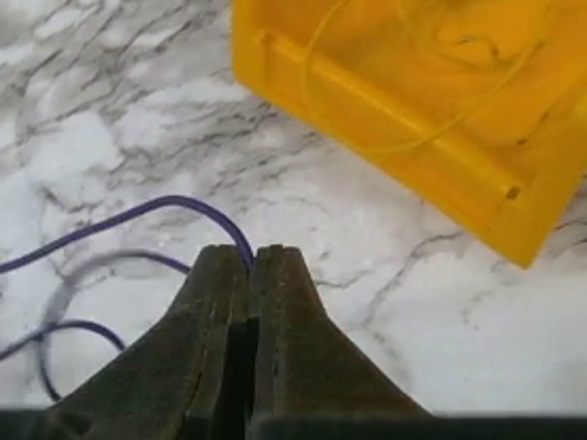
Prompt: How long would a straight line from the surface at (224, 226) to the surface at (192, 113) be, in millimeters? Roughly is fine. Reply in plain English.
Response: Roughly 47 millimeters in a straight line.

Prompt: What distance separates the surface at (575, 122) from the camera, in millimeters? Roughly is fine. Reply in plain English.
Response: Close to 207 millimeters.

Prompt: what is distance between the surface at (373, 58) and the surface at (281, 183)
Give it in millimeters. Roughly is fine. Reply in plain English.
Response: They're about 57 millimeters apart.

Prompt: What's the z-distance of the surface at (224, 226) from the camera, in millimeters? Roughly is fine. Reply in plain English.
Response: Close to 317 millimeters.

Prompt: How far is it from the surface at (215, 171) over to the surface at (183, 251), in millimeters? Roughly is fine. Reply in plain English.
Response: ~33 millimeters

